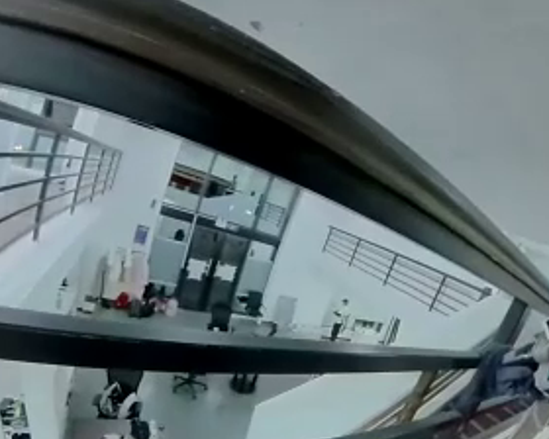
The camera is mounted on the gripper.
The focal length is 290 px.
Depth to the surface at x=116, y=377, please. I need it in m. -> 3.758 m.
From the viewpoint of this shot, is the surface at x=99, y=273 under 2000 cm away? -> Yep.
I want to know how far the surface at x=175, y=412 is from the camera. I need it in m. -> 4.534 m.
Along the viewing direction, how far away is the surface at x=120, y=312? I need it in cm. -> 732.6 cm.
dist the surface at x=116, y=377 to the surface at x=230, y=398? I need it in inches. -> 97.0 in.
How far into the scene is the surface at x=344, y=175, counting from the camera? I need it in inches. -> 10.3 in.
